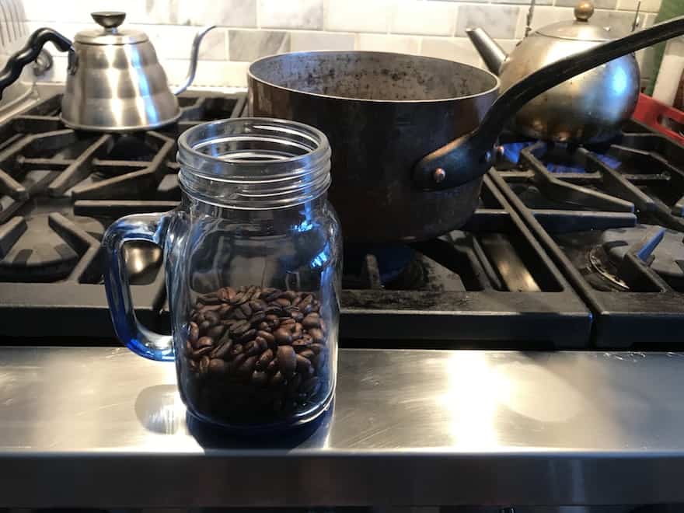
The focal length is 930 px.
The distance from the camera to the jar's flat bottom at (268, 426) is 43.6 centimetres.
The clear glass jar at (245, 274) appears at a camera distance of 45.1 centimetres.
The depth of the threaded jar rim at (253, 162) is 40.6 centimetres.
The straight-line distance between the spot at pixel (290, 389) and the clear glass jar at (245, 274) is 6.1 centimetres.
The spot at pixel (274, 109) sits 51.4 centimetres from the camera.
